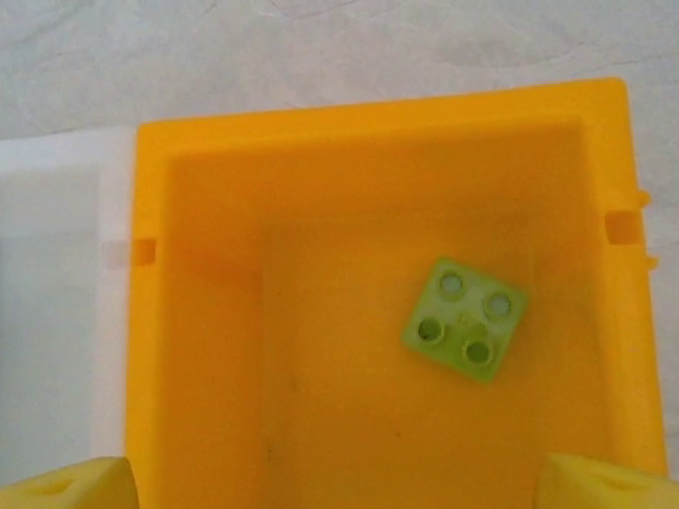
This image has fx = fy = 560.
Looking through the camera, the orange-yellow bin located at (x=205, y=360) is about 158 mm away.
The photo places the spot at (x=553, y=36) at a depth of 211 mm.
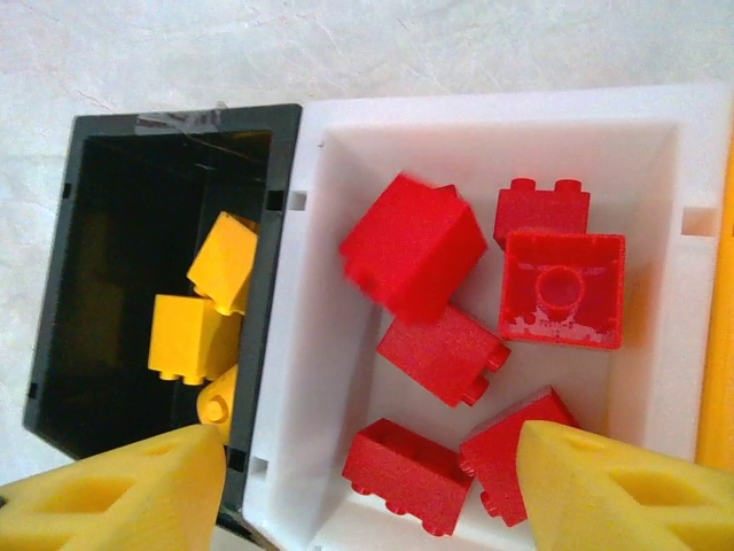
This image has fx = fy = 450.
Looking through the camera, the black bin located at (x=52, y=287) is about 197 mm away.
The photo places the spot at (x=537, y=482) at a depth of 83 mm.
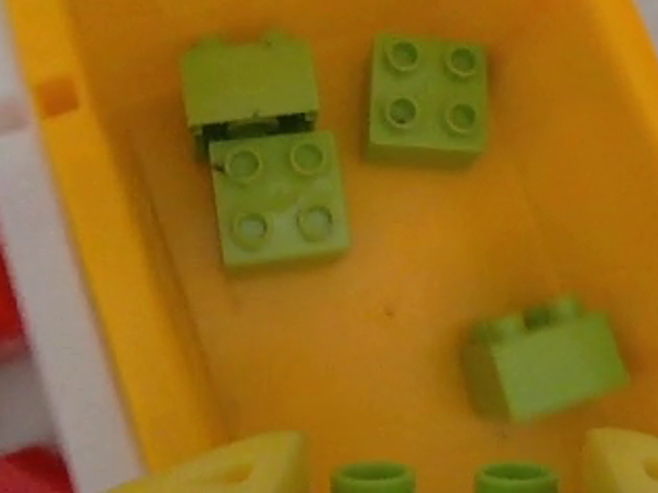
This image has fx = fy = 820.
Looking through the camera, the spot at (x=389, y=130) is about 213 mm away.
The photo places the spot at (x=539, y=253) at a depth of 231 mm.
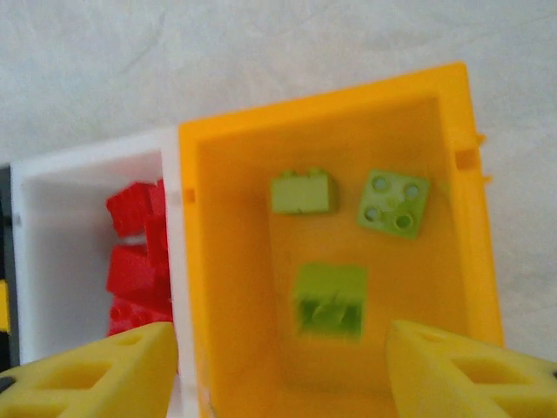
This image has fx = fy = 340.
Looking through the camera, the blurry green brick located at (x=330, y=300) is about 173 mm away.
The photo places the spot at (x=244, y=230) at a depth of 189 mm.
